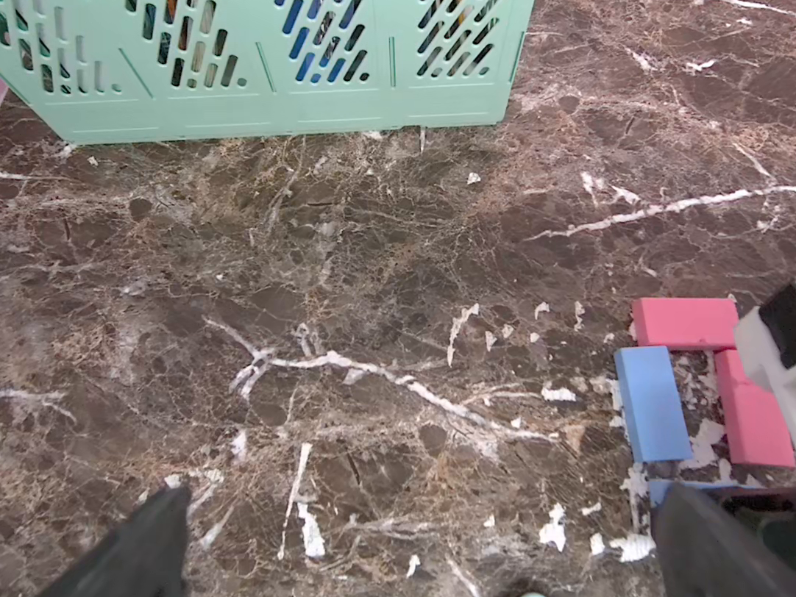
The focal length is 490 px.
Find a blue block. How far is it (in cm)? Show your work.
Pixel: (656, 429)
Edges: (624, 410), (679, 398)
Span in the image = sqrt((679 - 624)^2 + (410 - 398)^2) = 56 px
Actual span ≈ 3.3 cm
Depth = focal length * actual span / span in the image = 490 * 3.3 / 56 = 28.9 cm
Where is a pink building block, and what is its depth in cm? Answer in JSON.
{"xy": [759, 441], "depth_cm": 28.1}
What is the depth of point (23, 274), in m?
0.33
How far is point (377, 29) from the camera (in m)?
0.29
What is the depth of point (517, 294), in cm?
32.9
